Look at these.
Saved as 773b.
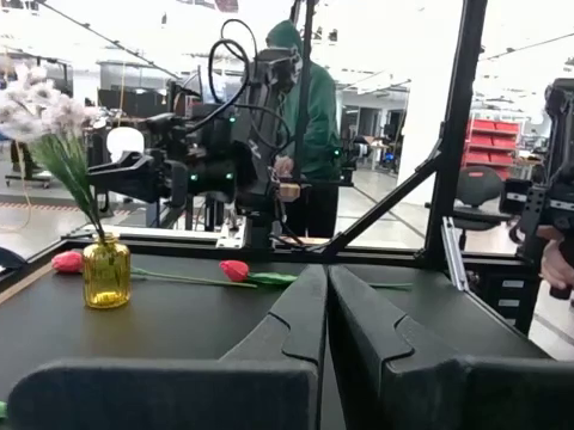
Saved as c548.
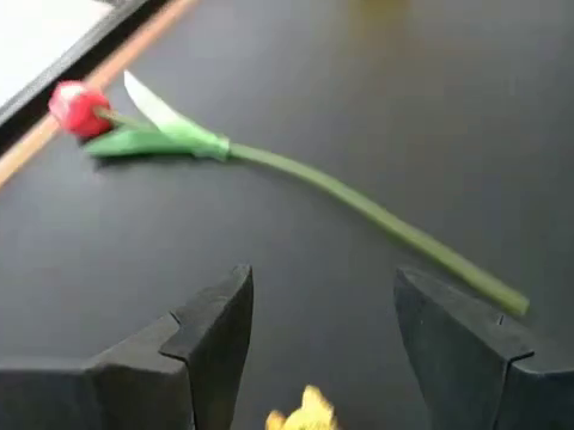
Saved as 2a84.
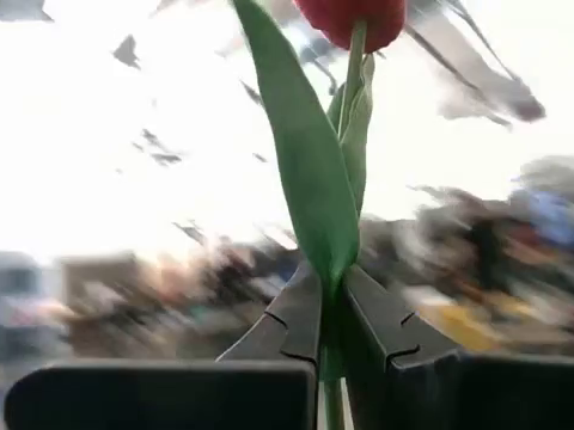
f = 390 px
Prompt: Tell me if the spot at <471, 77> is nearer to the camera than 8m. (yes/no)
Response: yes

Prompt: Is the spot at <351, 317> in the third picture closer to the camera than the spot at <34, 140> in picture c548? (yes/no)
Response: yes

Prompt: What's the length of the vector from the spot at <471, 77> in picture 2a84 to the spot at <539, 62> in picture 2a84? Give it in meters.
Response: 0.55m

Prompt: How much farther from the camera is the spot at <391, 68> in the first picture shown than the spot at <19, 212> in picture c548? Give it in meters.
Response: 4.32m

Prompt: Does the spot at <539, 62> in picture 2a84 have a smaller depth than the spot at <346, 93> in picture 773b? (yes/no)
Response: yes

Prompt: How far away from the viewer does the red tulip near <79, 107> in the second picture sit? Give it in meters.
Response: 0.26m

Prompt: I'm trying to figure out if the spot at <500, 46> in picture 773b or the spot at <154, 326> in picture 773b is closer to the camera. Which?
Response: the spot at <154, 326> in picture 773b

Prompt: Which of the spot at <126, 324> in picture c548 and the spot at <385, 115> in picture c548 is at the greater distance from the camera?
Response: the spot at <385, 115> in picture c548

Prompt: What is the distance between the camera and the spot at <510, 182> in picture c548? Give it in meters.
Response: 0.21m

